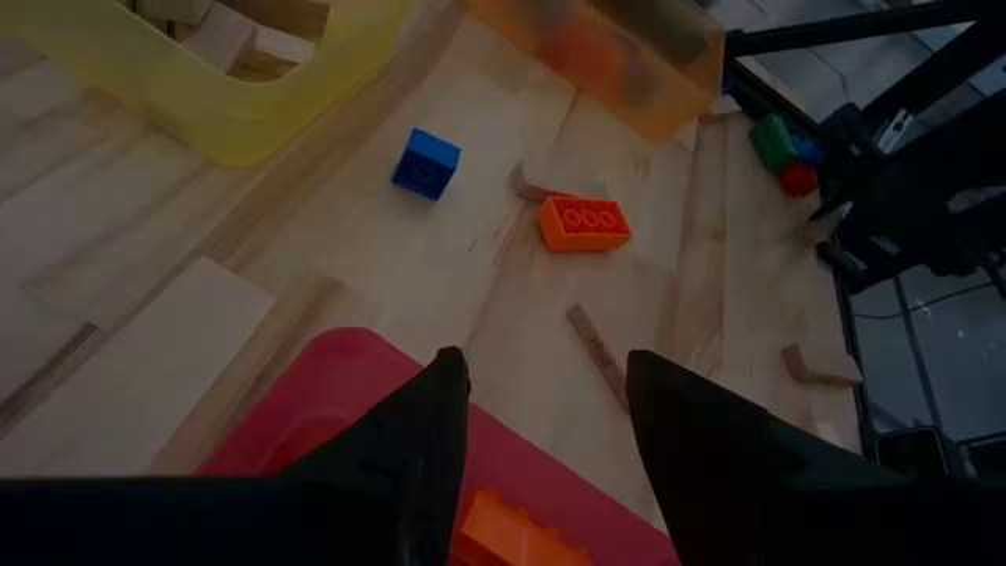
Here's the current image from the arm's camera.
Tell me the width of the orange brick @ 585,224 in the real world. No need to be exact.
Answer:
4 cm, roughly.
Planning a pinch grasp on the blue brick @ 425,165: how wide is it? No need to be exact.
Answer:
Approximately 3 cm.
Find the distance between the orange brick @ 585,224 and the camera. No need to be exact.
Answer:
That's 35 cm.
